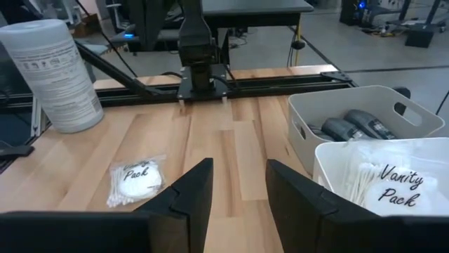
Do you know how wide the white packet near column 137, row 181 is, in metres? 0.081
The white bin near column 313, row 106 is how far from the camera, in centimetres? 41.6
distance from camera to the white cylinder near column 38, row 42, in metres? 0.393
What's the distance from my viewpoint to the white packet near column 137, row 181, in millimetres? 340
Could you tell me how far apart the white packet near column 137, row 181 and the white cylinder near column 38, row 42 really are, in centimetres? 30.5
